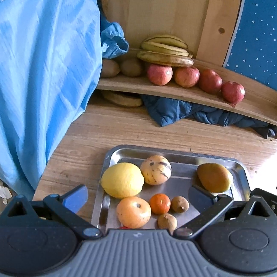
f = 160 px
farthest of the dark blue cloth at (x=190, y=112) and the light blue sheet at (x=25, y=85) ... The dark blue cloth.
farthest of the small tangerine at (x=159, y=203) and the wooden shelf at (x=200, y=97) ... The wooden shelf.
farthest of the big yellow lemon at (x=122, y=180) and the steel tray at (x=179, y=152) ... The steel tray.
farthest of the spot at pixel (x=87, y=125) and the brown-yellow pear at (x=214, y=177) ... The spot at pixel (x=87, y=125).
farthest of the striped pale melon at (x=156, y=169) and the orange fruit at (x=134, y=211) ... The striped pale melon.
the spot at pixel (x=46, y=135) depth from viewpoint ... 9.9 inches.
